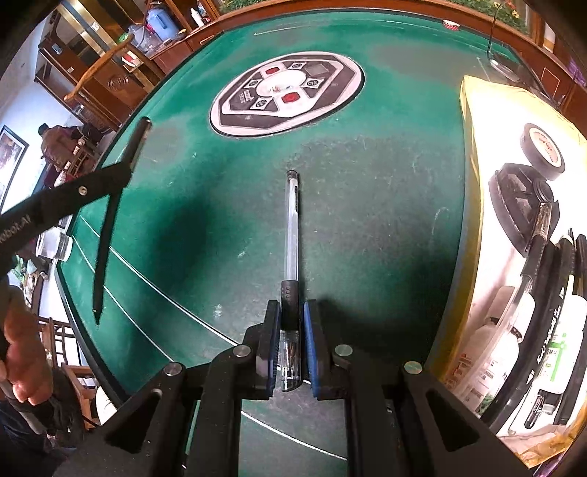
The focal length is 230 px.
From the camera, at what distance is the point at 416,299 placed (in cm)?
11.7

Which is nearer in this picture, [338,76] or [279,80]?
[338,76]

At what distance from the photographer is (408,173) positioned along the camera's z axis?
5.60 inches

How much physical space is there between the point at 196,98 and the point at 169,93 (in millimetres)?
147

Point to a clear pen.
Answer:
[292, 235]

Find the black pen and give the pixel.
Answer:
(110,216)

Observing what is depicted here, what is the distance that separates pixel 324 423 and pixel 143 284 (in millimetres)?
194

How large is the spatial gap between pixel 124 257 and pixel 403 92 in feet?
1.144

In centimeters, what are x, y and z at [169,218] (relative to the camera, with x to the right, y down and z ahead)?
(-12.0, -2.8, 19.6)

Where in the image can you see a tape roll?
(542, 150)

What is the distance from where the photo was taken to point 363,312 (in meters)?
0.124

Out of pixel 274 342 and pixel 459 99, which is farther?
pixel 459 99

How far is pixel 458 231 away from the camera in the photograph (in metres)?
0.120

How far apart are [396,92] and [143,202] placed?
306 mm

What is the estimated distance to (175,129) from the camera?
258 mm

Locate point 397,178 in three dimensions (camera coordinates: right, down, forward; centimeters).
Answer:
(7.5, -4.9, 14.4)

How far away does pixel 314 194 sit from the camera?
0.517 feet

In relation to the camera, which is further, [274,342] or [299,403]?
[299,403]

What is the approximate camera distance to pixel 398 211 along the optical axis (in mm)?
136

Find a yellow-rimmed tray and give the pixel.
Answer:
(473,121)

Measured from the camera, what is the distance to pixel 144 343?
16.1cm
